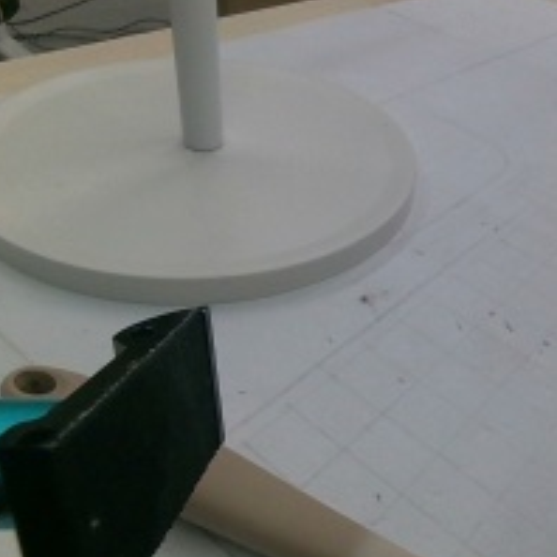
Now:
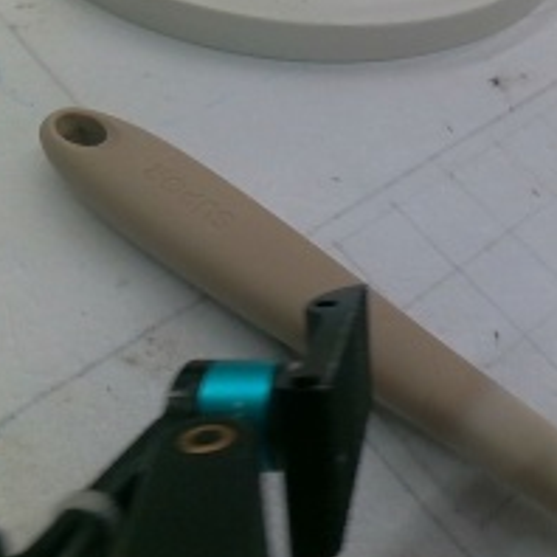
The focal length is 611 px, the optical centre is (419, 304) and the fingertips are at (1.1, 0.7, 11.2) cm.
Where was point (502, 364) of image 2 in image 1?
[384, 520]
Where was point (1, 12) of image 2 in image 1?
out of view
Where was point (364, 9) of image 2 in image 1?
[255, 260]
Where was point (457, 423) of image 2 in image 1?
out of view
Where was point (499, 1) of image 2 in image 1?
[360, 240]
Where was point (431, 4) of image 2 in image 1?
[307, 249]
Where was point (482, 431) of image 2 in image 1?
out of view
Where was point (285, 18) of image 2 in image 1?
[194, 275]
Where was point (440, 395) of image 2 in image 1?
[332, 550]
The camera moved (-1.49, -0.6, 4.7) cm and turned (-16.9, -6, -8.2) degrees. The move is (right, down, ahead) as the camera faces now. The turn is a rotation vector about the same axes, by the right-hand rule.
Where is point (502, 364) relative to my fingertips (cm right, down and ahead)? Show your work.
Same point in image 1: (384, 520)
Lens distortion: small
Without the rotation = (384, 520) rotated by (16.9, 6, 8.2) degrees = (432, 329)
Parallax in x = 432 - 502 = -70 px
Pixels from centre = 432 - 419 = 13 px
Depth = (focal length × move right - pixels from centre × move ahead) / parallax = (611 × (-1.49) - 13 × 4.7) / (-70) = (-910.39 - 61.1) / (-70) = -971.49 / (-70) = 13.9 cm
Right of the camera = (x - centre x) × depth / focal length = (502 - 419) × 13.9 / 611 = 1.9 cm
Down from the camera = (y - centre y) × depth / focal length = (364 - 304) × 13.9 / 611 = 1.4 cm
From the fingertips = (right, down, depth) - fingertips = (1.9, 1.4, 13.9) - (1.1, 0.7, 11.2) = (0.8, 0.7, 2.7) cm
Is that point where the fingertips would close? no
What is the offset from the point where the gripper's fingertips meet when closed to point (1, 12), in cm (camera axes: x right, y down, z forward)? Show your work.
Same point in image 1: out of view, so can't triangulate
Depth by eye ≈ 17.0 cm
Right of the camera ≈ -11.8 cm
Down from the camera ≈ -8.2 cm
From the fingertips = (right, down, depth) - fingertips = (-11.8, -8.2, 17.0) - (1.1, 0.7, 11.2) = (-12.9, -8.9, 5.8) cm
Is that point where the fingertips would close? no
